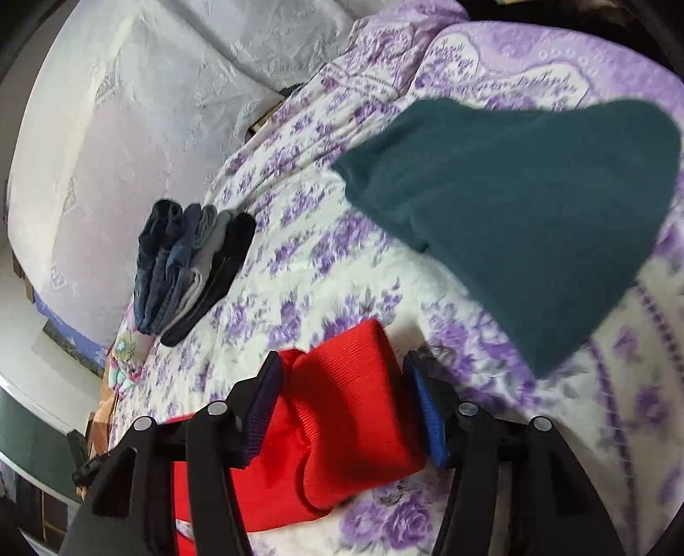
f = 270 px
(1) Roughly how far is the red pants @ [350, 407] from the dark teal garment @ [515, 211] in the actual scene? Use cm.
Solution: 11.0
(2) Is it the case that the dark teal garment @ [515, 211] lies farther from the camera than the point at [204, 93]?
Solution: No.
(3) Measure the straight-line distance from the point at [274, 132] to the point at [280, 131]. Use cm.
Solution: 2.0
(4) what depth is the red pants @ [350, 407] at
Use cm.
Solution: 10.2
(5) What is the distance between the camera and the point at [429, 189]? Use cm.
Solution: 15.0
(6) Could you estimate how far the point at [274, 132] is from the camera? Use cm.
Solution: 48.3
